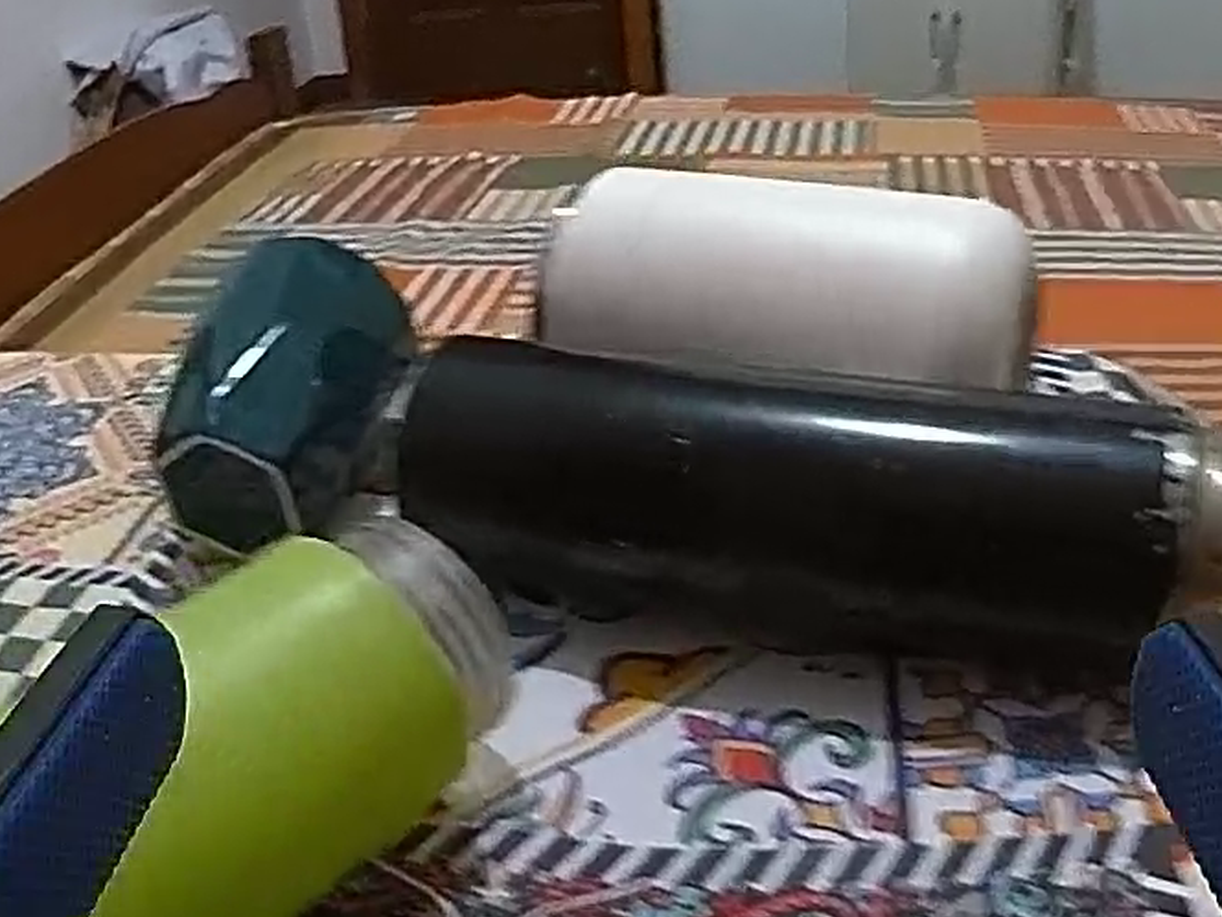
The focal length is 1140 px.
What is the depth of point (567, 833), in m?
0.21
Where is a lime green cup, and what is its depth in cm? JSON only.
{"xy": [245, 748], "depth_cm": 17.6}
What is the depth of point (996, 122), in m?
1.27
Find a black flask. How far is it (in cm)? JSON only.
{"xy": [797, 490], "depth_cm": 24.0}
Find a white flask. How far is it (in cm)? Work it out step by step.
Position in the image: (788, 288)
Edges: (542, 260), (1035, 295)
Apparent size = sqrt((1035 - 542)^2 + (295 - 260)^2) = 494 px
True size: about 13.7 cm
Depth = focal length * true size / apparent size = 1140 * 13.7 / 494 = 31.6 cm
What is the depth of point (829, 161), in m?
1.16
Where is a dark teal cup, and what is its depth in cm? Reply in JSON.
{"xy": [282, 398], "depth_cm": 30.0}
